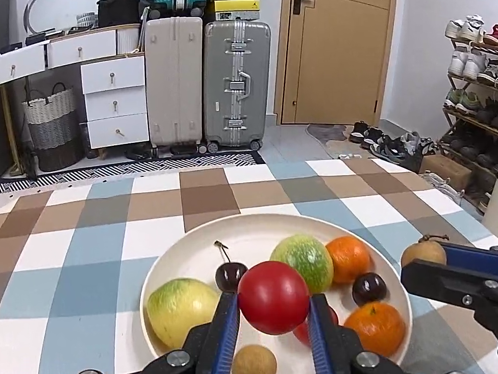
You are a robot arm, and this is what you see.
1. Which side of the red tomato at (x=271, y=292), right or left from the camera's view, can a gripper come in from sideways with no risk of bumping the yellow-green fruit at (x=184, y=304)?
right
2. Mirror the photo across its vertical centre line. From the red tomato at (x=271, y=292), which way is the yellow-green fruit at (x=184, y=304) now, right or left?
right
